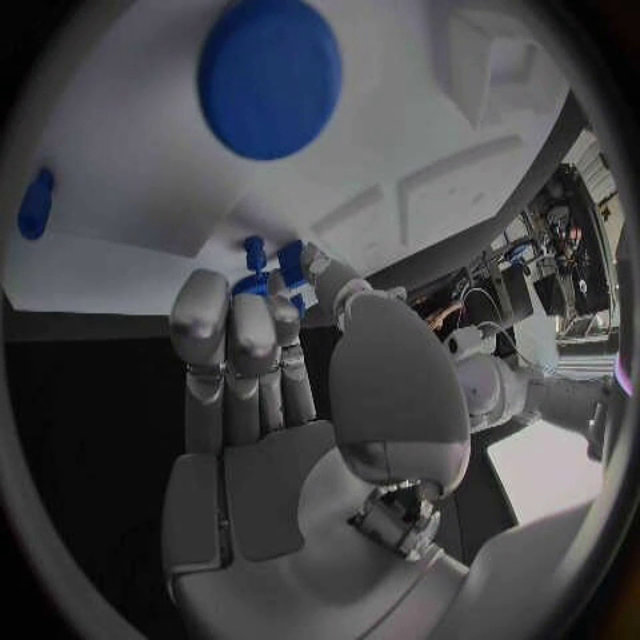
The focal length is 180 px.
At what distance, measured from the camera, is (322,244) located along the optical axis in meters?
0.148

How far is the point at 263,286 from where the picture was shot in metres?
0.146
